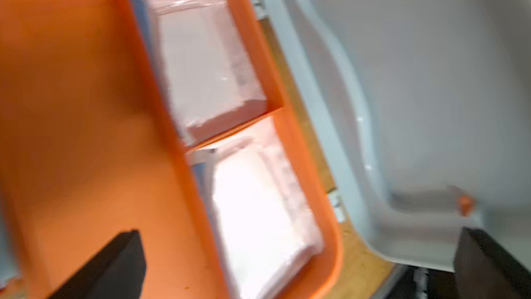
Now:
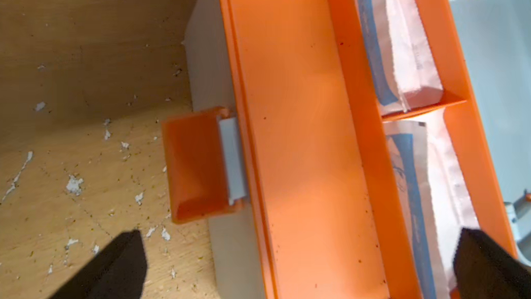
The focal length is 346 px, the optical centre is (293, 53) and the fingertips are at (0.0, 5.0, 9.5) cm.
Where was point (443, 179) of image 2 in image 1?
[273, 182]
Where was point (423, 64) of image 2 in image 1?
[246, 80]
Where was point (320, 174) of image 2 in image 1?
[135, 218]
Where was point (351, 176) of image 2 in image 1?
[171, 209]
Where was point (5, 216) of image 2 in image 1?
out of view
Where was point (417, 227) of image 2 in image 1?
[223, 246]
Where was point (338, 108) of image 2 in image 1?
[152, 147]
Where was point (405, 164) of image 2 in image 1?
[203, 191]
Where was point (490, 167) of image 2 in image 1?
[315, 160]
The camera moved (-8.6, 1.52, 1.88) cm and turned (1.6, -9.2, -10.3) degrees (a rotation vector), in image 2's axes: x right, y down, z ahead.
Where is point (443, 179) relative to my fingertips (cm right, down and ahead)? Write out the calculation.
Match in image 1: (273, 182)
Lens distortion: small
Corrected for the turn = (273, 182) rotated by (-1.6, 9.2, 10.3) degrees = (305, 192)
Parallax in x = 305 − 443 = -138 px
Pixels from centre = 305 − 293 = 12 px
Depth = (focal length × move right − pixels from centre × move ahead) / parallax = (346 × (-8.6) − 12 × 1.88) / (-138) = (-2975.6 − 22.56) / (-138) = -2998.16 / (-138) = 21.7 cm
Right of the camera ≈ 9.4 cm
Down from the camera ≈ 7.4 cm
From the fingertips = (right, down, depth) − fingertips = (9.4, 7.4, 21.7) − (0.0, 5.0, 9.5) = (9.4, 2.4, 12.2) cm
Would the fingertips close on that exact spot? no
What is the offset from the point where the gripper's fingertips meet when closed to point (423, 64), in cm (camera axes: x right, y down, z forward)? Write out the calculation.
Match in image 1: (246, 80)
Lens distortion: small
Corrected for the turn = (246, 80) rotated by (-1.6, 9.2, 10.3) degrees = (297, 86)
Parallax in x = 297 − 423 = -126 px
Pixels from centre = 297 − 293 = 4 px
Depth = (focal length × move right − pixels from centre × move ahead) / parallax = (346 × (-8.6) − 4 × 1.88) / (-126) = (-2975.6 − 7.52) / (-126) = -2983.12 / (-126) = 23.7 cm
Right of the camera = (x − centre x) × depth / focal length = (423 − 293) × 23.7 / 346 = 8.9 cm
Down from the camera = (y − centre y) × depth / focal length = (64 − 53) × 23.7 / 346 = 0.8 cm
From the fingertips = (right, down, depth) − fingertips = (8.9, 0.8, 23.7) − (0.0, 5.0, 9.5) = (8.9, -4.2, 14.2) cm
Would the fingertips close on that exact spot? no
